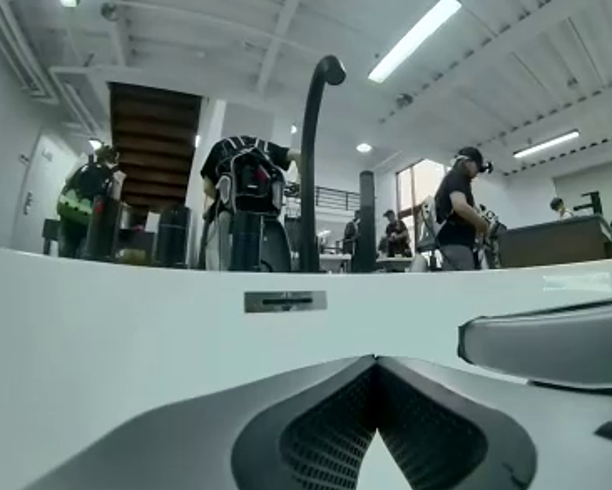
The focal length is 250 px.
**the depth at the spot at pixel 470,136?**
Roughly 10.9 feet.

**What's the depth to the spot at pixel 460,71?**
Roughly 6.5 feet.

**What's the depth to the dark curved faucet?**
1.3 feet.

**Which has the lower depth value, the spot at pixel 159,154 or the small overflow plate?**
It's the small overflow plate.

